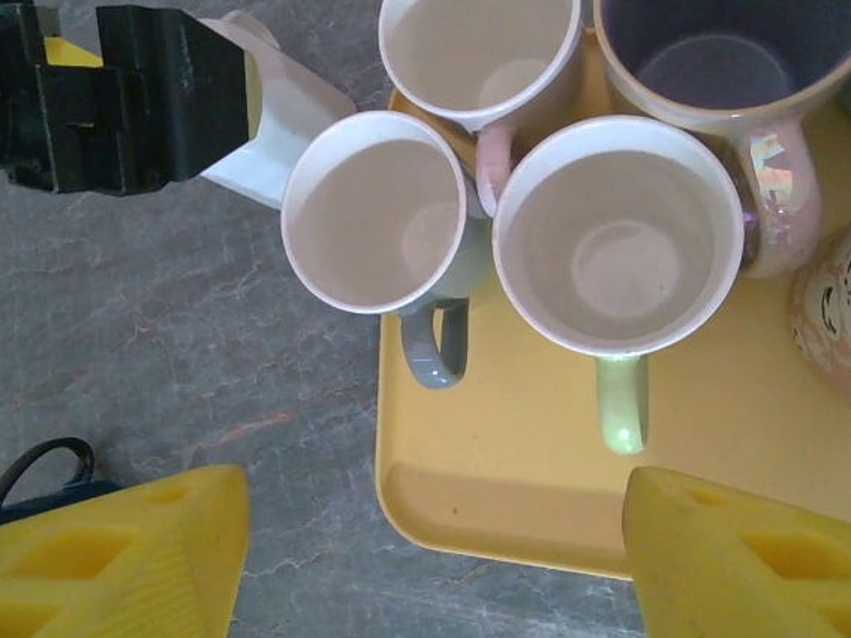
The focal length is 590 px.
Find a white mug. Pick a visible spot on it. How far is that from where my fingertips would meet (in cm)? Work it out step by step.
Where the fingertips would meet: pixel (438, 493), depth ~ 9.3 cm
White mug: pixel (385, 226), depth ~ 29.7 cm
Ahead = object depth - fingertip depth = 29.7 - 9.3 = 20.4 cm
Right of the fingertips ~ -2.6 cm
Down from the fingertips ~ -5.9 cm
Distance = sqrt(ahead**2 + right**2 + down**2) = sqrt(20.4**2 + (-2.6)**2 + (-5.9)**2) = 21.4 cm
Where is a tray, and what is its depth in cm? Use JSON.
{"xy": [495, 465], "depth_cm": 30.3}
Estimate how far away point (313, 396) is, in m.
0.349
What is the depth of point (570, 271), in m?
0.291
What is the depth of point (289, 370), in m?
0.357
